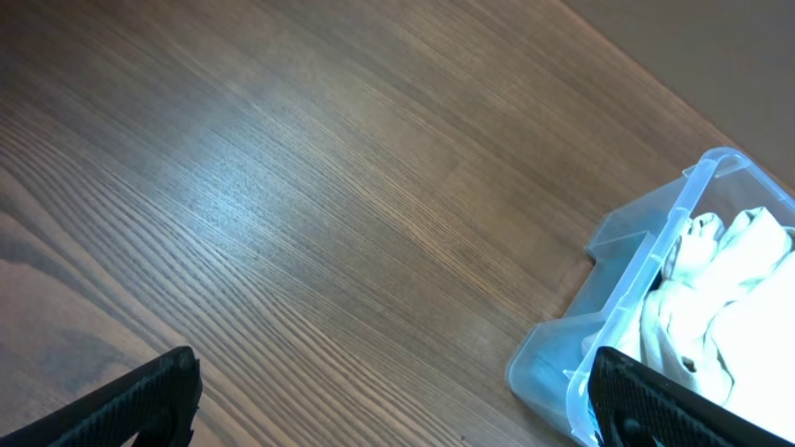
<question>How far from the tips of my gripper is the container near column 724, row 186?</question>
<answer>39.1 centimeters</answer>
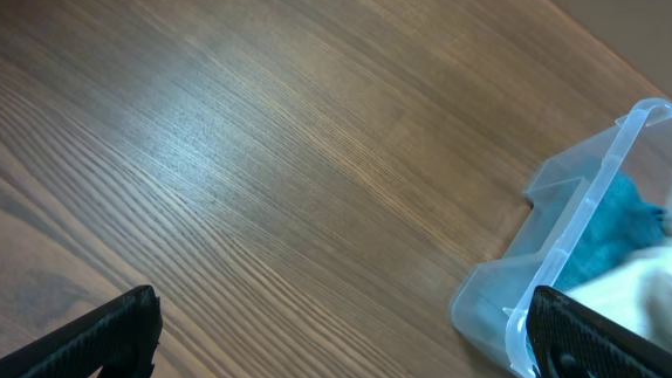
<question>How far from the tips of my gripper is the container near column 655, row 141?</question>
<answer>39.6 centimeters</answer>
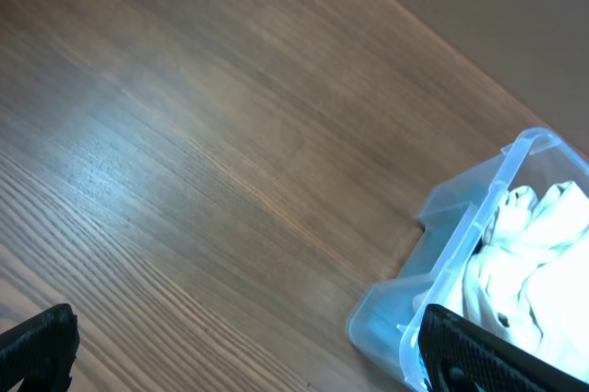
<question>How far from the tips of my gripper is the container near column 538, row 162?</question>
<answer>39.1 centimeters</answer>
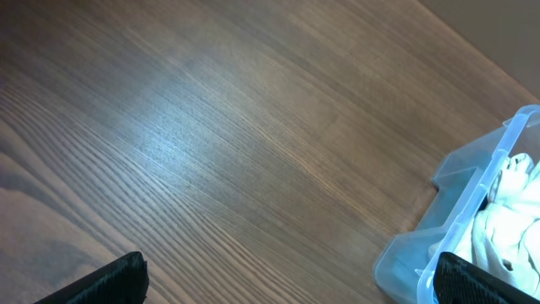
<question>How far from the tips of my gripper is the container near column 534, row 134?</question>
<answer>39.1 centimeters</answer>
